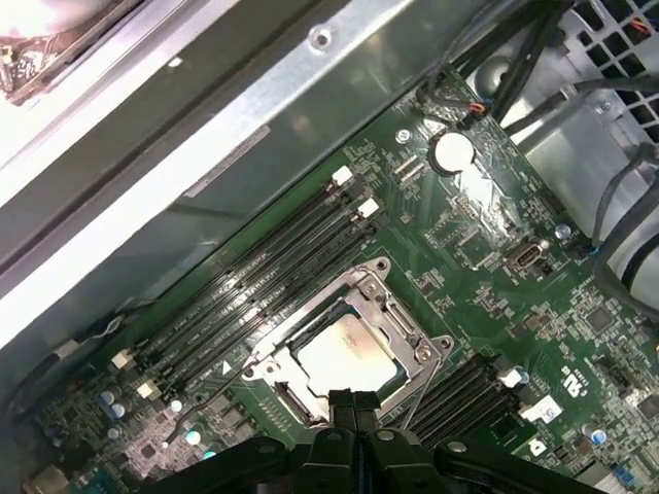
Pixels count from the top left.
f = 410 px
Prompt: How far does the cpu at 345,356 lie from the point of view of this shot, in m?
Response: Approximately 0.221 m.

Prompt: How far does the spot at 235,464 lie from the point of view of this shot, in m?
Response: Approximately 0.099 m.

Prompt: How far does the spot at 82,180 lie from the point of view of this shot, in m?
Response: Approximately 0.073 m.

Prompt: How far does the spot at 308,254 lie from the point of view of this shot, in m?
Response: Approximately 0.223 m.

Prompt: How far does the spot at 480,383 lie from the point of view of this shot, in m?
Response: Approximately 0.224 m.

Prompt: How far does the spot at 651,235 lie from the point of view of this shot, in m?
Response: Approximately 0.236 m.

